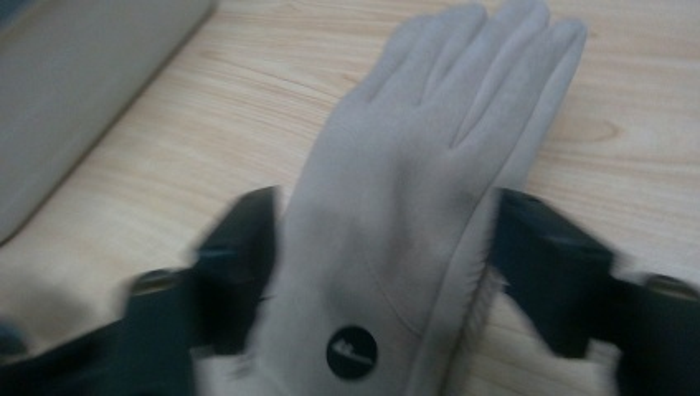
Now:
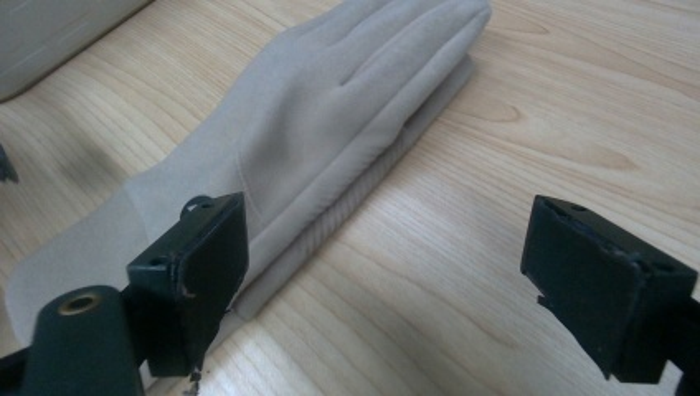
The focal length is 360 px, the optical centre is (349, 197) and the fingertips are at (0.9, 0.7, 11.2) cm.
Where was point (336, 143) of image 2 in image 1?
[462, 214]
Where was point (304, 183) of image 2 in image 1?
[441, 271]
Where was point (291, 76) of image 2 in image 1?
[392, 150]
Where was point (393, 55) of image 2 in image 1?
[504, 101]
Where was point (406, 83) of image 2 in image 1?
[524, 128]
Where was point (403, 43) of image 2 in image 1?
[510, 86]
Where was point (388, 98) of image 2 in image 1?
[510, 150]
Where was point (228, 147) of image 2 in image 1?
[346, 254]
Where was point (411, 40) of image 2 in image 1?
[517, 80]
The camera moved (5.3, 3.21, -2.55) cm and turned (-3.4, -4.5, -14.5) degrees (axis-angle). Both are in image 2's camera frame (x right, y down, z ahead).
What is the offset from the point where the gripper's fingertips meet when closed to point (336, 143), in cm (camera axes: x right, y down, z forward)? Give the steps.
Match in image 1: (462, 214)
Lens distortion: small
Without the rotation = (462, 214) rotated by (3.4, 4.5, 14.5) degrees = (488, 225)
Shift in x = 488 − 336 = 152 px
Pixels from centre = 488 − 349 = 139 px
Depth = (focal length × move right − pixels from centre × move ahead) ÷ shift = (360 × 5.3 − 139 × (-2.55)) ÷ 152 = (1908 − (-354.45)) ÷ 152 = 2262.45 ÷ 152 = 14.9 cm
Right of the camera = (x − centre x) × depth ÷ focal length = (336 − 349) × 14.9 ÷ 360 = -0.5 cm
Down from the camera = (y − centre y) × depth ÷ focal length = (143 − 197) × 14.9 ÷ 360 = -2.2 cm
From the fingertips = (right, down, depth) − fingertips = (-0.5, -2.2, 14.9) − (0.9, 0.7, 11.2) = (-1.4, -2.9, 3.7) cm
Is that point where the fingertips would close? no
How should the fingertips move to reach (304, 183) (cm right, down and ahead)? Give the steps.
Match in image 1: (441, 271)
Lens distortion: small
Without the rotation = (441, 271) rotated by (3.4, 4.5, 14.5) degrees = (451, 275)
Shift in x = 451 − 304 = 147 px
Pixels from centre = 451 − 349 = 102 px
Depth = (focal length × move right − pixels from centre × move ahead) ÷ shift = (360 × 5.3 − 102 × (-2.55)) ÷ 147 = (1908 − (-260.1)) ÷ 147 = 2168.1 ÷ 147 = 14.7 cm
Right of the camera = (x − centre x) × depth ÷ focal length = (304 − 349) × 14.7 ÷ 360 = -1.8 cm
Down from the camera = (y − centre y) × depth ÷ focal length = (183 − 197) × 14.7 ÷ 360 = -0.6 cm
From the fingertips = (right, down, depth) − fingertips = (-1.8, -0.6, 14.7) − (0.9, 0.7, 11.2) = (-2.7, -1.3, 3.5) cm
Is that point where the fingertips would close? no
